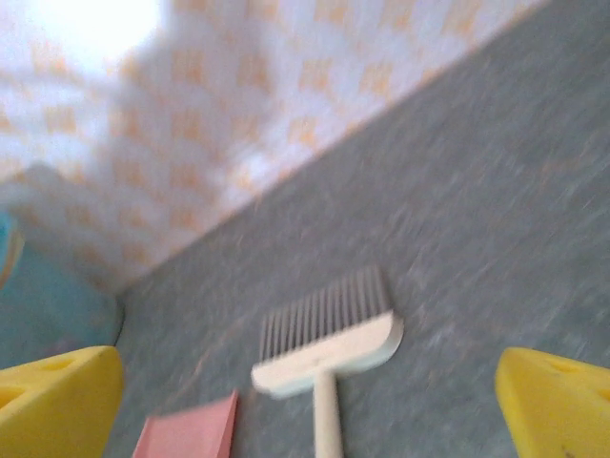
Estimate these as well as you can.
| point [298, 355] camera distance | 36 centimeters. |
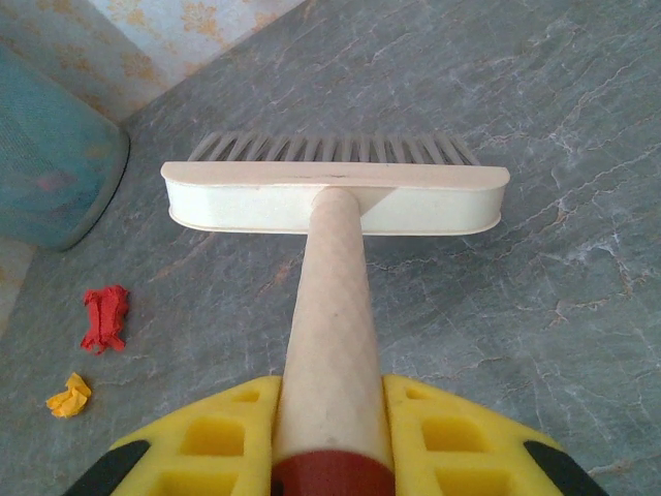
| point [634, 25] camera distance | 23 centimeters. |
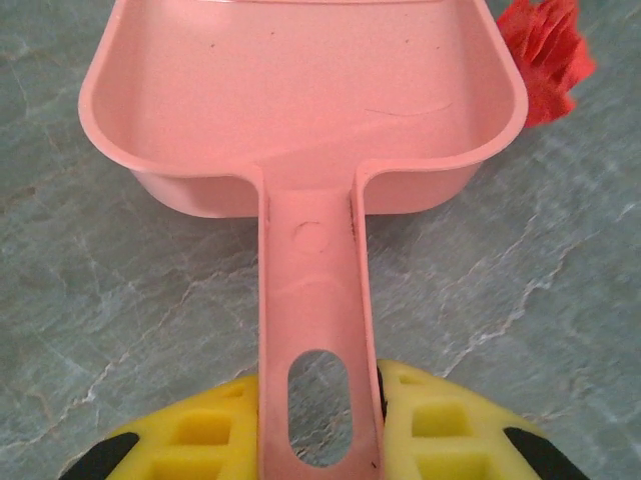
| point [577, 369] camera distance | 15 centimeters. |
